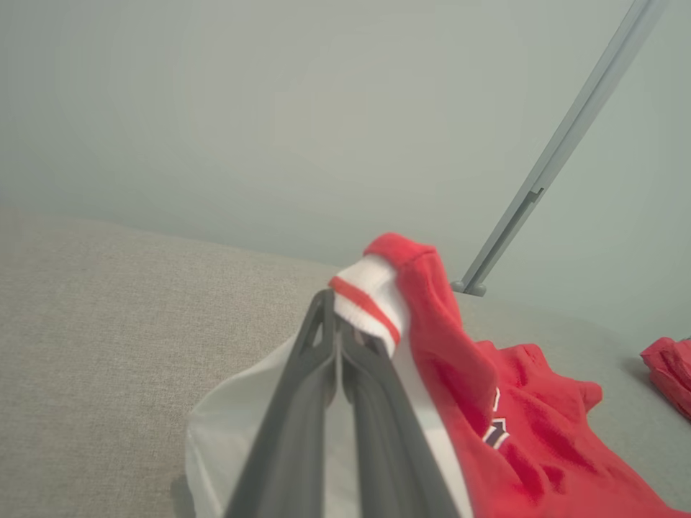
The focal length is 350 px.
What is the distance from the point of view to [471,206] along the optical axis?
743 mm

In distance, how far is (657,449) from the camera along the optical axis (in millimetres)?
325

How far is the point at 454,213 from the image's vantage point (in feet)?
2.437

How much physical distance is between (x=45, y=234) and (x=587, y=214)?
0.970m

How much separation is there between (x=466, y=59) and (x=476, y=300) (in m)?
0.398

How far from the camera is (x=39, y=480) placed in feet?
0.477

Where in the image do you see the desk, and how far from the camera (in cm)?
(26, 324), 20.9 cm

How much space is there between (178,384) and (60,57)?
0.531 m

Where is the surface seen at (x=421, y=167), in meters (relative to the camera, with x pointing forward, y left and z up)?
(0.675, -0.142, 0.172)

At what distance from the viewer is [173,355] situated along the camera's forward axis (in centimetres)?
22.7

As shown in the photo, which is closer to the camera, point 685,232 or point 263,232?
point 263,232

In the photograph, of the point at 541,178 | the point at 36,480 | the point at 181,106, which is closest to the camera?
the point at 36,480

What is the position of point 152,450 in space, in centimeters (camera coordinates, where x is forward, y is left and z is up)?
(17.3, 9.9, -9.8)

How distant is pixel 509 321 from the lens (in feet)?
1.521

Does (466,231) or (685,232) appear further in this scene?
(685,232)

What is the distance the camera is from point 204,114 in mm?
553

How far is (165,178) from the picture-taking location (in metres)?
0.591

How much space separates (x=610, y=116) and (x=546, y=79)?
17.9 cm
